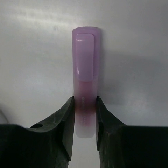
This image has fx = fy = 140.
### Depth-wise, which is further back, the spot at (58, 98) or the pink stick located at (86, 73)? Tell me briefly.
the spot at (58, 98)

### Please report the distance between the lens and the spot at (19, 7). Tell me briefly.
4.8 in, roughly.

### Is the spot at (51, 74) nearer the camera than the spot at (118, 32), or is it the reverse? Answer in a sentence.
The spot at (118, 32) sits closer.

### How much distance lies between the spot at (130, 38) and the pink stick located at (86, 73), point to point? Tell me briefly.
About 2.0 in, straight-line.

